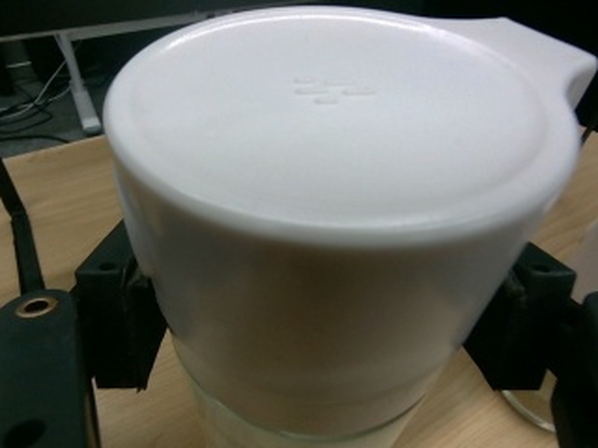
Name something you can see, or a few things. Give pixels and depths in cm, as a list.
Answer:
- jar (341,215): 5.1 cm

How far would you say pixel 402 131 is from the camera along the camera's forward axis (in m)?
0.064

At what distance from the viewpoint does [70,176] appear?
31.4 cm

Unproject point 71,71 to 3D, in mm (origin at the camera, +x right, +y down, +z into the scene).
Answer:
(-1013, -680, 1730)

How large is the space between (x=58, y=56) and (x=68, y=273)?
6.880 ft

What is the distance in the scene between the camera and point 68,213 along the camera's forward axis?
28.1 centimetres

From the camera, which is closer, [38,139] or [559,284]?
[559,284]

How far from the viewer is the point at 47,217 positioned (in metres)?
0.276

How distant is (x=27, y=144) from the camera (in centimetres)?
152.8

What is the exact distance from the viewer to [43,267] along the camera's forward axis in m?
0.243

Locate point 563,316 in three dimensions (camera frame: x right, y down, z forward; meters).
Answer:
(0.049, 0.017, 0.079)

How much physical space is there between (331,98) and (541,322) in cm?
5.7

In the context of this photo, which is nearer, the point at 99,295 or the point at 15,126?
the point at 99,295

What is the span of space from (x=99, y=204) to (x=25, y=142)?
1591 millimetres

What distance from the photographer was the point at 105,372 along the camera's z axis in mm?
75

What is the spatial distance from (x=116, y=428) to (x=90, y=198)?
0.589ft

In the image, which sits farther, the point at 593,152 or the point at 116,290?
the point at 593,152

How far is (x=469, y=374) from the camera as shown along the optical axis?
0.721ft
